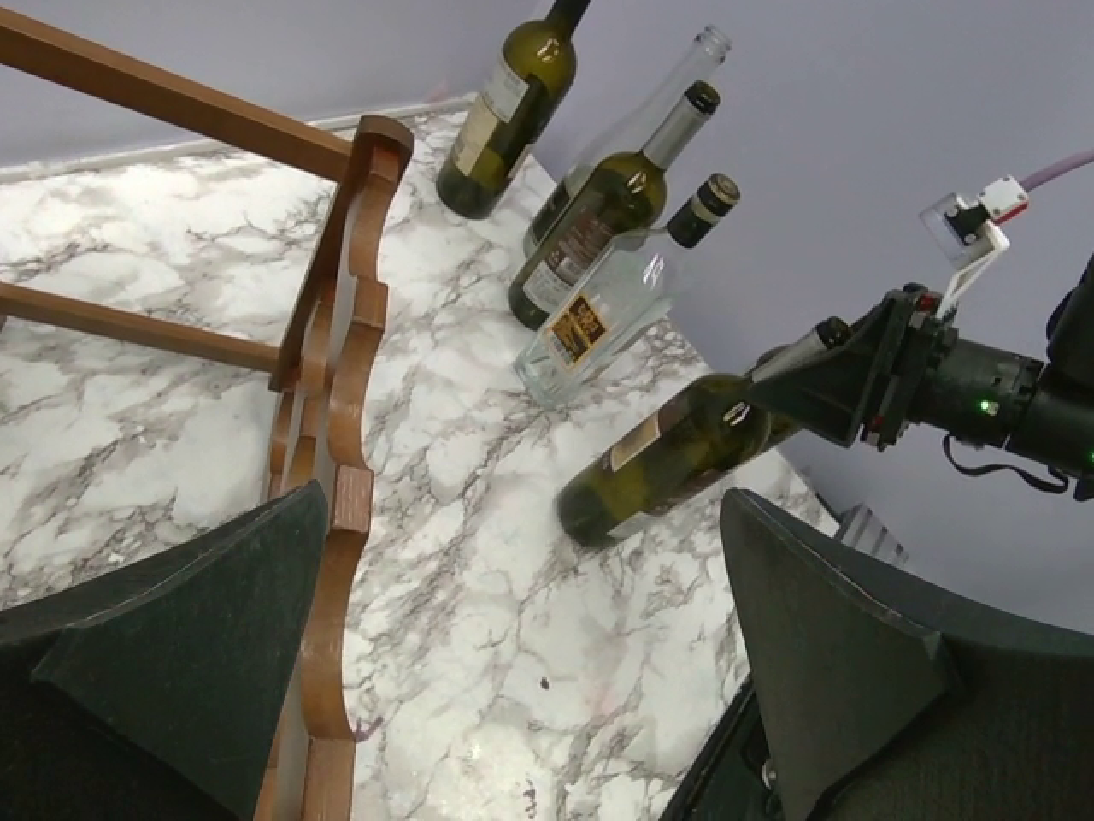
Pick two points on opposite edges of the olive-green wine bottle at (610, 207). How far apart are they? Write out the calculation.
Real size ≈ 28.5 cm
Edge pixels: (511, 307), (718, 100)
Size in the image = √((718 - 511)² + (307 - 100)²) = 293 px
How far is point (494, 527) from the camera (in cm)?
58.4
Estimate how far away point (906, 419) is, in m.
0.410
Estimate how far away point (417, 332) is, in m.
0.643
